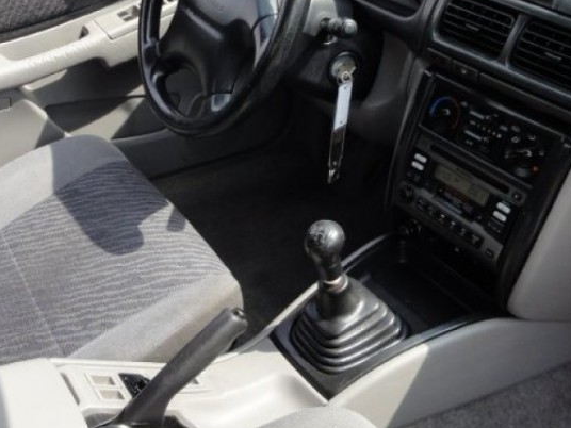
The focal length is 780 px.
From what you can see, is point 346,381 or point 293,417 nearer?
point 293,417

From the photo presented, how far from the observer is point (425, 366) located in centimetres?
141

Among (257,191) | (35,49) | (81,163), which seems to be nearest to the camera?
(81,163)

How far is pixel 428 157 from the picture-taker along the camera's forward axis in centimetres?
149

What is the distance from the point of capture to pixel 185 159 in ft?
6.89

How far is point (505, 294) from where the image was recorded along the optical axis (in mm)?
1434

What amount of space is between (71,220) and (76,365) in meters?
0.46

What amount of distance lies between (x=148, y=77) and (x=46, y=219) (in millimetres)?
346

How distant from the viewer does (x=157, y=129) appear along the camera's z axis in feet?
6.66

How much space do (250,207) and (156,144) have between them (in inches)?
12.9

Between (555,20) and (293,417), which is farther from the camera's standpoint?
(555,20)

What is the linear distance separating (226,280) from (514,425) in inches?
26.3

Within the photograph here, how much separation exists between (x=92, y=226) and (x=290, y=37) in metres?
0.49

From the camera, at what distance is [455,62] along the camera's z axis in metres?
1.39

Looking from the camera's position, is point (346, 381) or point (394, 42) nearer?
point (346, 381)

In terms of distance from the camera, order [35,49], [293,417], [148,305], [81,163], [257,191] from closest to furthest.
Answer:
[293,417]
[148,305]
[81,163]
[35,49]
[257,191]

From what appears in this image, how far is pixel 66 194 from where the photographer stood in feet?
4.72

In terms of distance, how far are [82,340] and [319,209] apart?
3.65ft

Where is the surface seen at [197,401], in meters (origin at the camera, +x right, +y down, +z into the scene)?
(-0.14, 0.29, 1.21)

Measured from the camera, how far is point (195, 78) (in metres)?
1.48

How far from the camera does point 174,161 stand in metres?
2.08

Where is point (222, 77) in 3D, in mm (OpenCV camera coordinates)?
(-110, -238, 1340)

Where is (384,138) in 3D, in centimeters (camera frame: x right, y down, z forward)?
(21, -17, 174)
